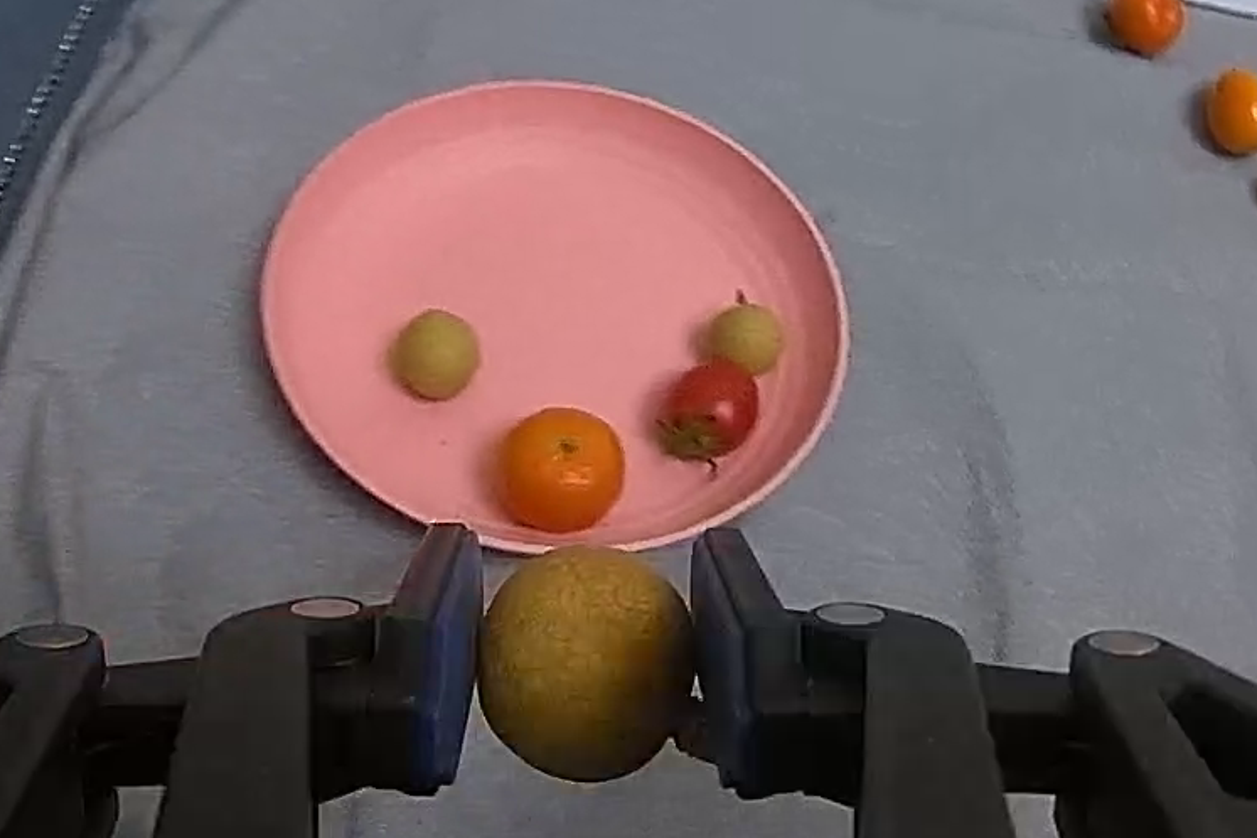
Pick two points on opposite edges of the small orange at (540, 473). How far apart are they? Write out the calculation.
Actual span ~ 4.1 cm
Edges: (491, 473), (625, 473)
Span in the image = 625 - 491 = 134 px
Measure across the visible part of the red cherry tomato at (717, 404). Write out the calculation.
Actual span ~ 3.7 cm
Edges: (669, 453), (749, 373)
Span in the image = sqrt((749 - 669)**2 + (453 - 373)**2) = 113 px
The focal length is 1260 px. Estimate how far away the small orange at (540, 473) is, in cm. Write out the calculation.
Depth = focal length * actual span / span in the image = 1260 * 4.1 / 134 = 38.6 cm
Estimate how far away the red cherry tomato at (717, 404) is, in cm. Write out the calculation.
Depth = focal length * actual span / span in the image = 1260 * 3.7 / 113 = 41.3 cm
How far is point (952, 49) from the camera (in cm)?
57.0
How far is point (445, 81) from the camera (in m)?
0.518
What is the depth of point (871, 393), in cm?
44.1
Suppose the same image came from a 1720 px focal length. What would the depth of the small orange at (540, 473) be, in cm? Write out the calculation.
Depth = focal length * actual span / span in the image = 1720 * 4.1 / 134 = 52.6 cm
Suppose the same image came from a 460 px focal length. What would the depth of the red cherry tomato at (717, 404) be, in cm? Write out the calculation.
Depth = focal length * actual span / span in the image = 460 * 3.7 / 113 = 15.1 cm
